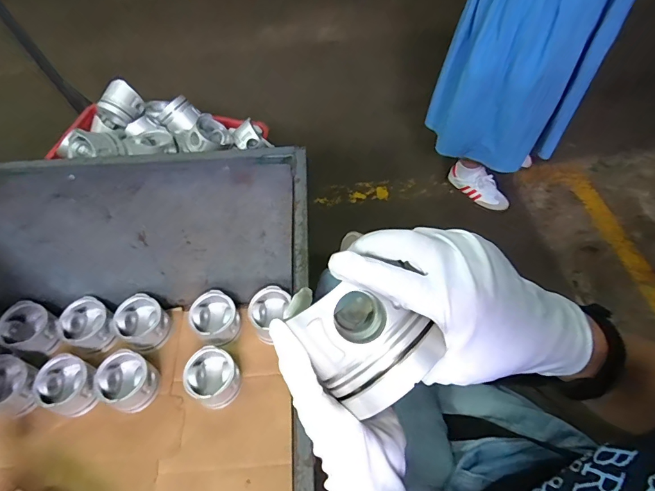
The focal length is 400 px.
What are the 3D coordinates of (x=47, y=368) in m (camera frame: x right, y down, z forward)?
(-0.565, 0.249, 0.821)

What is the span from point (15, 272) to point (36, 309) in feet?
0.411

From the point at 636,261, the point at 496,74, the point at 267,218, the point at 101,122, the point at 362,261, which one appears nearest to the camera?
the point at 362,261

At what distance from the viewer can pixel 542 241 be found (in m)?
1.270

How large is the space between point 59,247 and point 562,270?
1305mm

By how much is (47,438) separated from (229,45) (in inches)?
78.87

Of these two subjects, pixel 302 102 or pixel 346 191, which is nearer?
pixel 346 191

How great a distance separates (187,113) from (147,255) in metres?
0.495

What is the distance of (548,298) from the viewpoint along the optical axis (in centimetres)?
28.4

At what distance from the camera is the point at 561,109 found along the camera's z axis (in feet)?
3.783

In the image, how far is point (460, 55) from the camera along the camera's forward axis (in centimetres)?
100.2

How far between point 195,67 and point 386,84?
3.882 ft

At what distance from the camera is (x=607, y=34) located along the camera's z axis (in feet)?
3.243

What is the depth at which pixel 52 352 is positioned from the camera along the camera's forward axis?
91.4 cm

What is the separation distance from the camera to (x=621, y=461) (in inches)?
9.80

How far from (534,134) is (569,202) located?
0.385m

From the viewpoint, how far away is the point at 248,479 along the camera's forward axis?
0.774 metres

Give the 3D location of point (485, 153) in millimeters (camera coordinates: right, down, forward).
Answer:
(454, -265, 1155)

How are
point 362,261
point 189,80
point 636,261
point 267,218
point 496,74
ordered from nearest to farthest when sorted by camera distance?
point 362,261
point 267,218
point 496,74
point 636,261
point 189,80

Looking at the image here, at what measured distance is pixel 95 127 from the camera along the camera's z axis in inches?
44.41

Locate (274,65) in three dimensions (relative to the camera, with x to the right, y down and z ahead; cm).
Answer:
(-28.5, -98.0, 219.2)

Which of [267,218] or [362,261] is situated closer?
[362,261]
